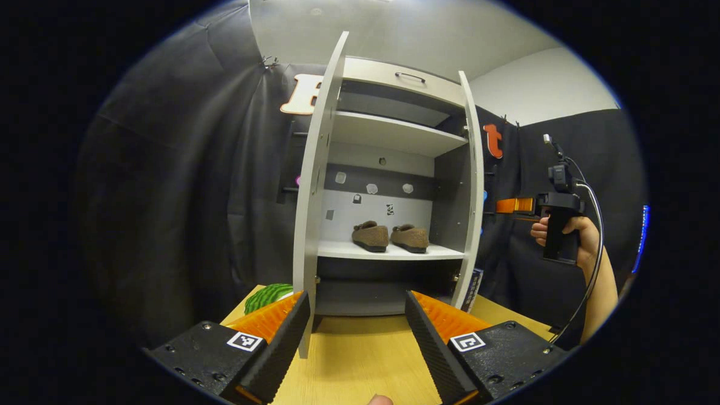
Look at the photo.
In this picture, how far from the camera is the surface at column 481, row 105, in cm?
143.0
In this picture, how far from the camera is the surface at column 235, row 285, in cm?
66.3
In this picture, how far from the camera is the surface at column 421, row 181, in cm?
80.1
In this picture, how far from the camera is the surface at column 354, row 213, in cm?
76.6
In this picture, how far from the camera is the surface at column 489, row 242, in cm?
83.8
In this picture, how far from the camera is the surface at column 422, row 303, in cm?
12.0
